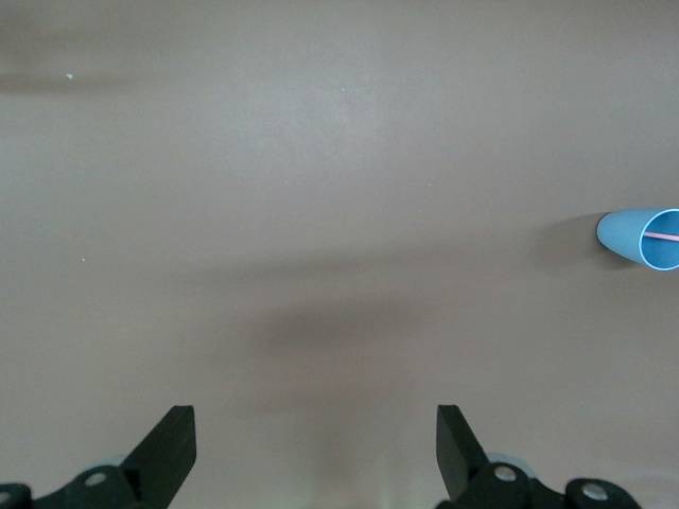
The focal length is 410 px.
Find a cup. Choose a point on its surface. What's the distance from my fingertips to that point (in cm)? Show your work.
Where the fingertips would meet: at (317, 414), depth ≈ 16.4 cm
Cup: at (634, 235), depth ≈ 53.0 cm
Forward = object depth - fingertip depth = 53.0 - 16.4 = 36.6 cm
Right of the fingertips ≈ 39.0 cm
Down from the fingertips ≈ -9.2 cm
Distance = √(forward² + right² + down²) = √(36.6² + 39.0² + (-9.2)²) = 54.3 cm
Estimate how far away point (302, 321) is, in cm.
61.9
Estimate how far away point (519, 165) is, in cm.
57.7
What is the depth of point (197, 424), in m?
0.653
